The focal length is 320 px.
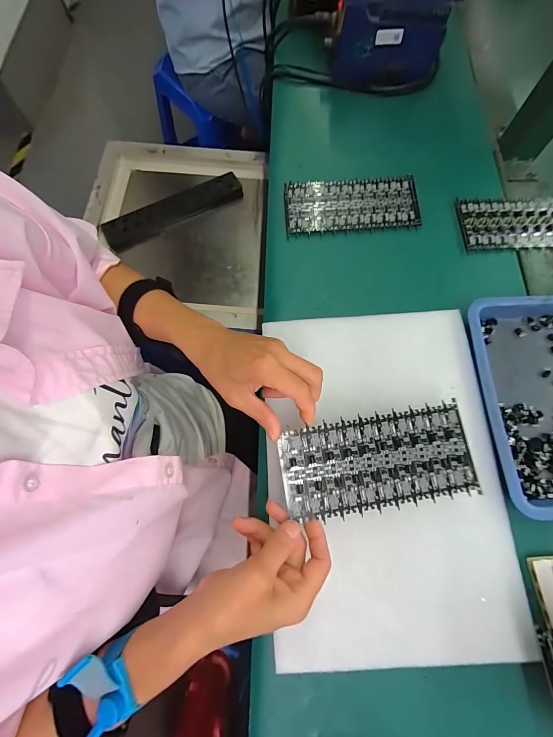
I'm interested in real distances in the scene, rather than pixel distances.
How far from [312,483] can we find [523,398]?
0.24m

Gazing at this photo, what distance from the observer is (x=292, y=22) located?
52.3cm

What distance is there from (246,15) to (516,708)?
123.0 cm

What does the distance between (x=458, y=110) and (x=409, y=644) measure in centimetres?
71.2

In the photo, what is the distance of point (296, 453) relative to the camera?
272mm

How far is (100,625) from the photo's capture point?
0.23m

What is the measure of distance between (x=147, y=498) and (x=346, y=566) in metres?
0.19

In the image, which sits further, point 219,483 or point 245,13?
point 245,13

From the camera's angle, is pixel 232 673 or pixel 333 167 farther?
pixel 232 673

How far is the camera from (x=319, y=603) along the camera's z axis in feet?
0.93

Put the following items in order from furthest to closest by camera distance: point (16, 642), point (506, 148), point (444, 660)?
point (506, 148) > point (444, 660) > point (16, 642)

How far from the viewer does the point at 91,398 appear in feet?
0.75

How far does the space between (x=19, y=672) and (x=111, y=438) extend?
136 mm

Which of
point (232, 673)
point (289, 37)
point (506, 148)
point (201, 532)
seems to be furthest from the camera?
point (232, 673)

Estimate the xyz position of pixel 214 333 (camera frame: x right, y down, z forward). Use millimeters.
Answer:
(-54, -31, 284)

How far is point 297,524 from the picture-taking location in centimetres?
25.7

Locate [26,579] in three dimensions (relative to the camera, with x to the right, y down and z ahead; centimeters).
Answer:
(-14.4, 12.2, 18.6)

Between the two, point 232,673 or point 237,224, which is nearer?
point 237,224

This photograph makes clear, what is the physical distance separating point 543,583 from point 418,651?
0.13 metres

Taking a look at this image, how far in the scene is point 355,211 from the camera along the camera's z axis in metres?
0.41

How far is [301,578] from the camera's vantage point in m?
0.23

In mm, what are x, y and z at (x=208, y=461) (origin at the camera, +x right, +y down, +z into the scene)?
(-86, 118, 407)

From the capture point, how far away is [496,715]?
0.866 feet
